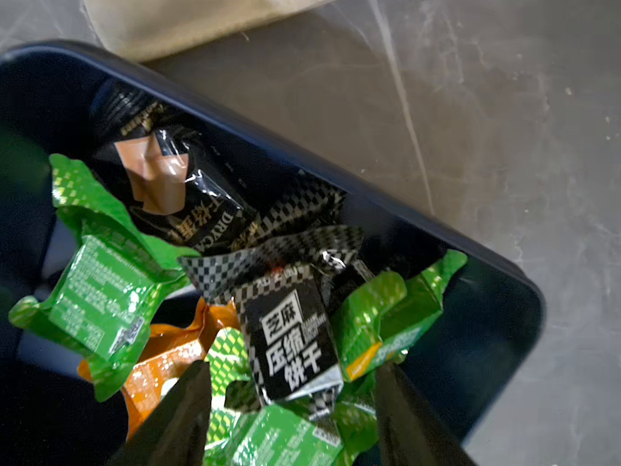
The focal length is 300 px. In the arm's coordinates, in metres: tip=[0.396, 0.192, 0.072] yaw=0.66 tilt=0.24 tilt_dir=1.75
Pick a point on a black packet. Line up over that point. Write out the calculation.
Black packet: at (291, 344)
Where the gripper would land: (283, 335)
Gap right in the image: about 0.003 m
Gap up in the image: about -0.002 m
Image right, in the arm's axes = (cos(yaw), sin(yaw)) = (cos(0.66), sin(0.66)) = (0.790, 0.613)
Image up, in the arm's axes = (-sin(yaw), cos(yaw)) = (-0.613, 0.790)
Move = gap right * image right + gap up * image up = 0.003 * (0.790, 0.613) + (-0.002) * (-0.613, 0.790) = (0.004, 0.000) m
New position = tip + move = (0.396, 0.192) + (0.004, 0.000) = (0.400, 0.192) m
Length of the move = sqrt(0.004^2 + 0.000^2) = 0.004 m
Lined up to begin with (within 0.02 m)? 0.004 < 0.02, so yes
